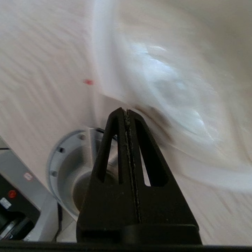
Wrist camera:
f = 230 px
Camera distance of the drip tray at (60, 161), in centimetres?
31.0

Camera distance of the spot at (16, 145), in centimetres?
35.3

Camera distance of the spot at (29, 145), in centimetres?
35.5

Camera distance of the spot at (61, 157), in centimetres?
31.1

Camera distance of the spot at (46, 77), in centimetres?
37.2

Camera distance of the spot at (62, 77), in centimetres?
37.5

